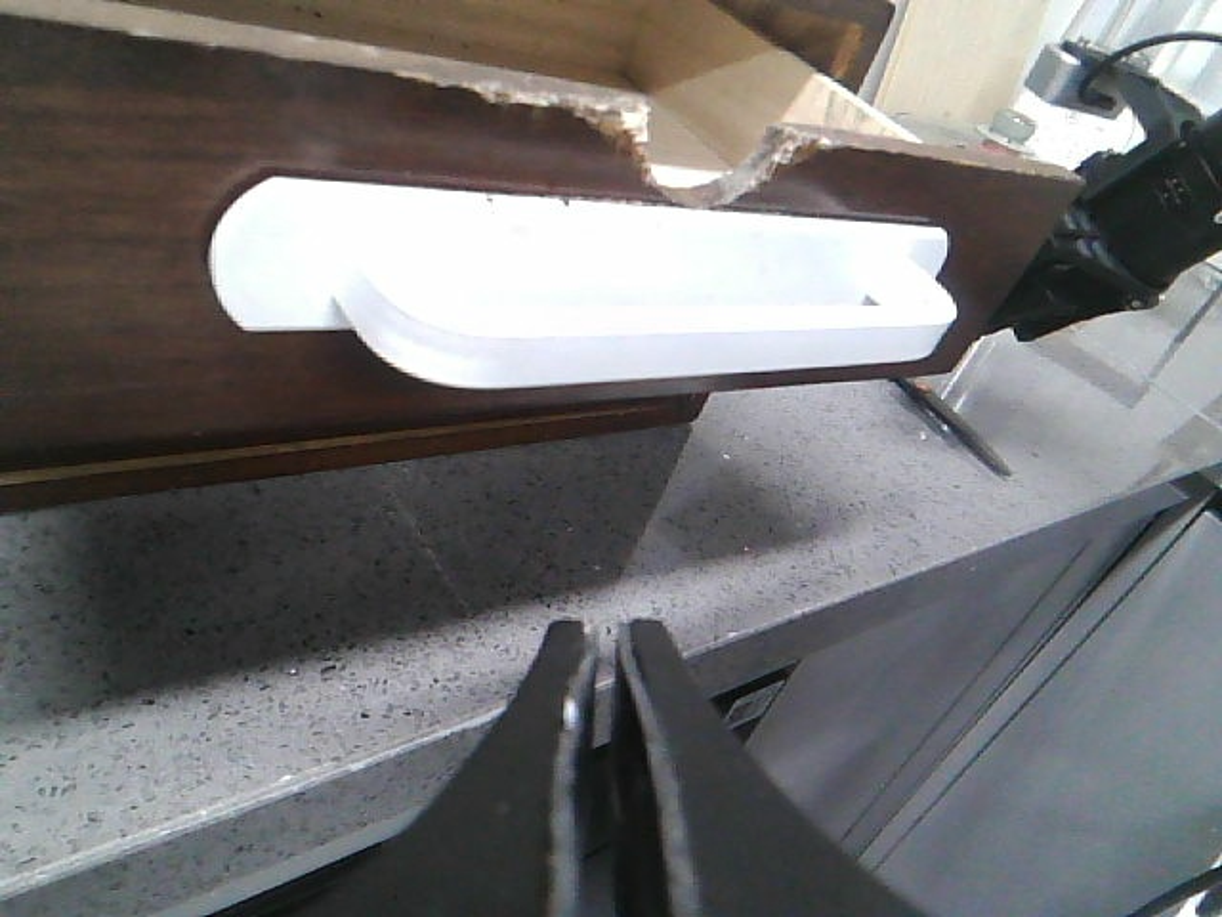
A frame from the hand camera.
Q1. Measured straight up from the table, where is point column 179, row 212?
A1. About 165 millimetres.

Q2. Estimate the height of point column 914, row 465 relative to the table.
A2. About 0 millimetres.

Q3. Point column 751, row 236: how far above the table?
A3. About 168 millimetres.

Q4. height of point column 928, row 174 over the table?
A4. About 188 millimetres.

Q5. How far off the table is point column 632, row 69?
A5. About 126 millimetres.

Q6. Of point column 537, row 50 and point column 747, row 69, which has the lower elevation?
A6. Point column 537, row 50.

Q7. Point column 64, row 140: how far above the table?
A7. About 176 millimetres.

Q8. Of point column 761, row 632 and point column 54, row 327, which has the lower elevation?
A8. Point column 761, row 632.

